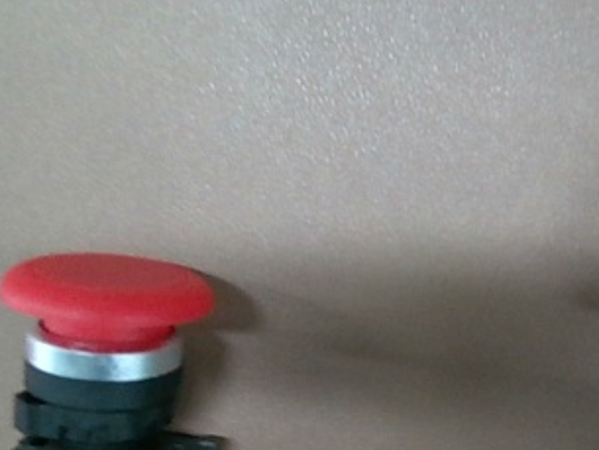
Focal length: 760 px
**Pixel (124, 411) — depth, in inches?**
About 5.9 in.

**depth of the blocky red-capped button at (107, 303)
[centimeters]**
About 14.7 cm.

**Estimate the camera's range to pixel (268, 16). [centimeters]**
About 16.6 cm.

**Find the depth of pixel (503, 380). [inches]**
About 6.3 in.

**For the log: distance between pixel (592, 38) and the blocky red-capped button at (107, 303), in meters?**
About 0.109 m.

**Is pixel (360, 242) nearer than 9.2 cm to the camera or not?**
No.

